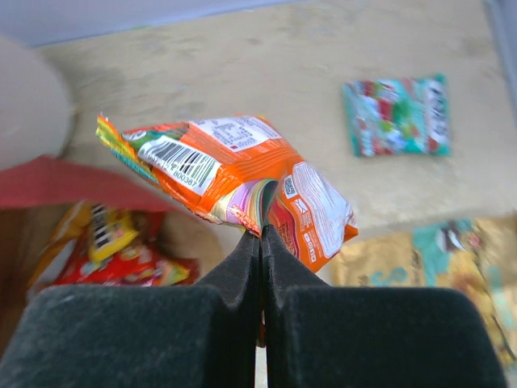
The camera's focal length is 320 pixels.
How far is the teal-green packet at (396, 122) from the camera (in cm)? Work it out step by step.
Real size ≈ 12.4 cm
Edges: (395, 79), (397, 154)
Apparent size = √((397 − 395)² + (154 − 79)²) = 75 px
Distance = focal length × real size ÷ apparent size = 320 × 12.4 ÷ 75 = 52.9 cm
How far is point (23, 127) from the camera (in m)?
0.483
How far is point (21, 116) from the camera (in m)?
0.475
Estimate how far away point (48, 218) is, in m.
0.470
